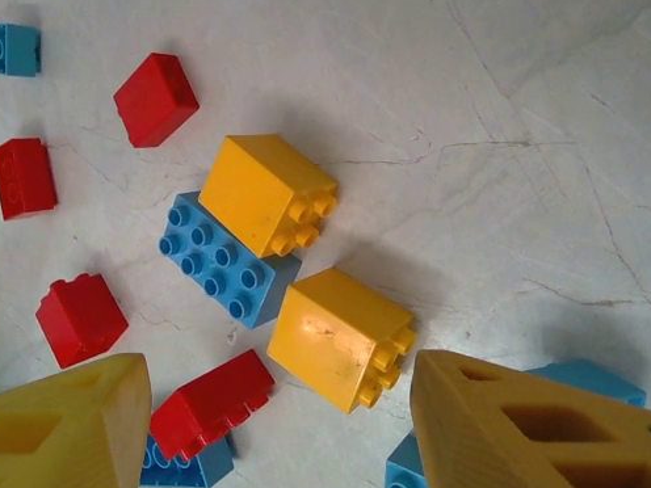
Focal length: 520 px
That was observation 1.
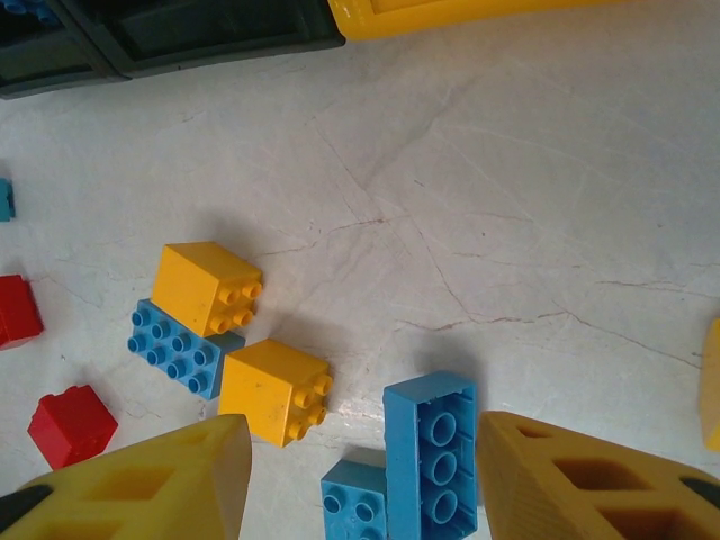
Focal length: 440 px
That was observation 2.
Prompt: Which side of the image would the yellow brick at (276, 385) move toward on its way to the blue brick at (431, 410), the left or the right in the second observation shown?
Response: right

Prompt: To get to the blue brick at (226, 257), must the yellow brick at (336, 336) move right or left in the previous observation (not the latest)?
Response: left

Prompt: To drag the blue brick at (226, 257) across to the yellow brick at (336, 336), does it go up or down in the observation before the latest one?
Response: down

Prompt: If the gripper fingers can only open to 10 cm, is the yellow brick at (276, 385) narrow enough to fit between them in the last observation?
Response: yes

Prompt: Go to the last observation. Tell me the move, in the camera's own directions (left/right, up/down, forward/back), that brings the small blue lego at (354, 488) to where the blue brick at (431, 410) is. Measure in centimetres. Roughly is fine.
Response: 3 to the right, then 4 up, then 2 back

